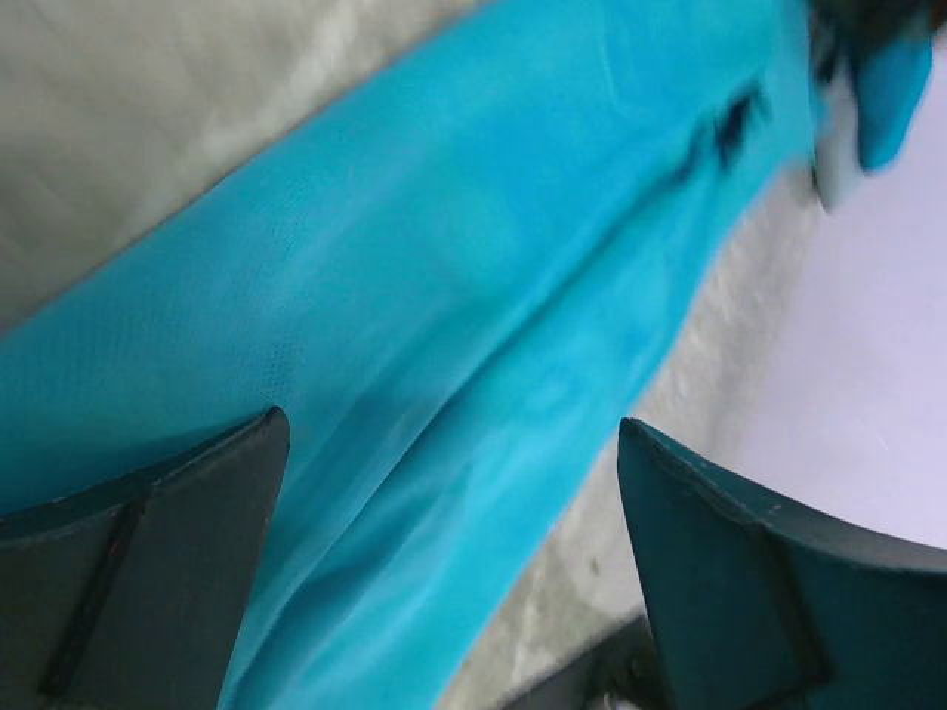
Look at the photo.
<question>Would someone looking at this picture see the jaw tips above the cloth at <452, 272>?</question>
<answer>no</answer>
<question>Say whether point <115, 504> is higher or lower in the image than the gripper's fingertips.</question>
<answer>lower</answer>
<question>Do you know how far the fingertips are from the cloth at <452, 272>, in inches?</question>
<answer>approximately 2.1 inches</answer>
